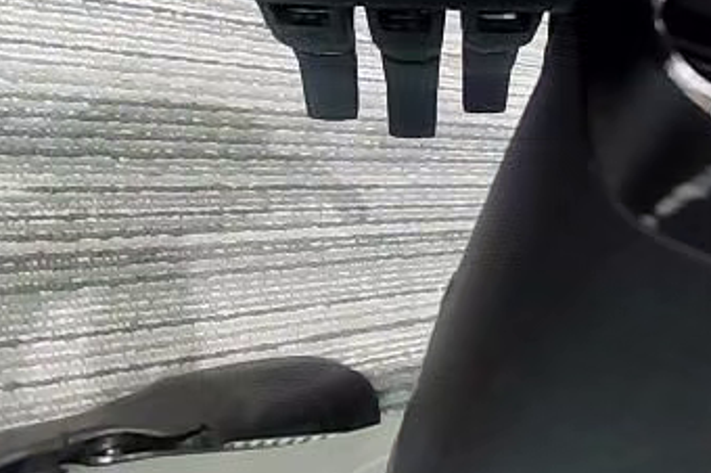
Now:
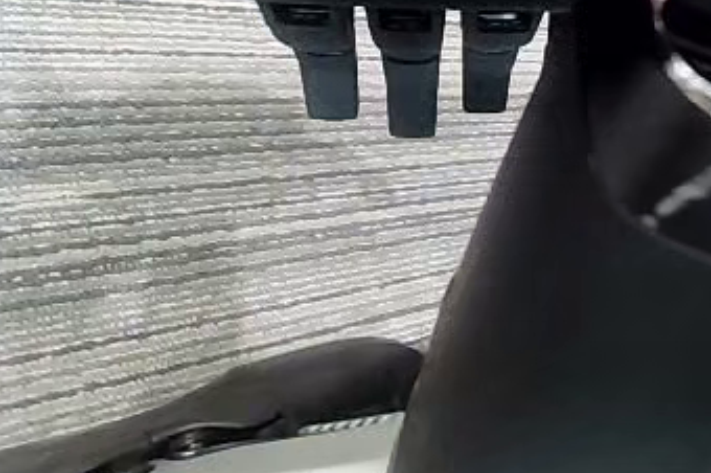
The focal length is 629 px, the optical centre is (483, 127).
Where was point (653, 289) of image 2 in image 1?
on the gripper
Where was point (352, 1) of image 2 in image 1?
on the gripper
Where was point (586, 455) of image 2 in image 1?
on the gripper
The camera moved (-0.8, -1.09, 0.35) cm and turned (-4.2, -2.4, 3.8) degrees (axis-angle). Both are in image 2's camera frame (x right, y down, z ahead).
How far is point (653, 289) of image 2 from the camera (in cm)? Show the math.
Same point in image 1: it moves with the camera, so can't triangulate
Estimated depth ≈ 6.0 cm
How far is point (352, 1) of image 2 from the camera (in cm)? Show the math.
Same point in image 1: it moves with the camera, so can't triangulate
Estimated depth ≈ 8.3 cm
